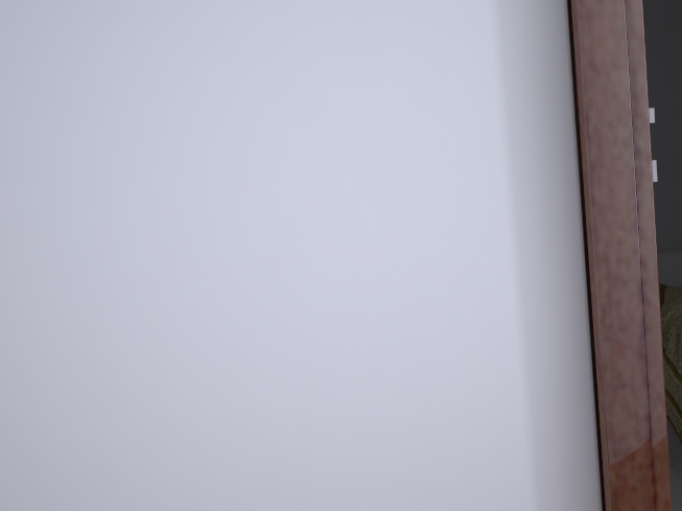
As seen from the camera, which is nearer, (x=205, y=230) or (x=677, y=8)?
(x=205, y=230)

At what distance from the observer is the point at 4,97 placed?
1.00 m

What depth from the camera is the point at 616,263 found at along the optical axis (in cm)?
105

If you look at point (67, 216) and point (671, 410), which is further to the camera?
point (671, 410)

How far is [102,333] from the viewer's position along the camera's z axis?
3.42 ft

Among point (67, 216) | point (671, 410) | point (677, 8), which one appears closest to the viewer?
point (67, 216)

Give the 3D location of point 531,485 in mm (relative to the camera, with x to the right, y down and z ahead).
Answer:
(235, 284, 1128)

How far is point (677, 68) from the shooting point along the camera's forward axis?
3.84 metres

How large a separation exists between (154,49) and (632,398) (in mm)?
673

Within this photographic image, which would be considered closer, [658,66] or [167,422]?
[167,422]

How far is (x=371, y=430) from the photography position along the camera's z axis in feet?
3.59

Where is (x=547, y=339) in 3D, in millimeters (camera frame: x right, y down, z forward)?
(251, 101, 1108)

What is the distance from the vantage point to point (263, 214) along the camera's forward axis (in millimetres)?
1050

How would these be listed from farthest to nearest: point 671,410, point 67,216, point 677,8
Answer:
point 677,8
point 671,410
point 67,216

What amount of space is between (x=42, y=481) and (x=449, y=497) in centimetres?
47

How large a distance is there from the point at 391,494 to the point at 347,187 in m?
0.37

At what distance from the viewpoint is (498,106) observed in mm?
1069

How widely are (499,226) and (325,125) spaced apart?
0.77ft

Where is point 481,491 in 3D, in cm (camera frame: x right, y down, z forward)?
(17, 29, 112)

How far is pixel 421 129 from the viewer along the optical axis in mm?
1060

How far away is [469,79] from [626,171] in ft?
0.69

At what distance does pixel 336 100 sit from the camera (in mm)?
1045

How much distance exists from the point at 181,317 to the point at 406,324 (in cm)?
26
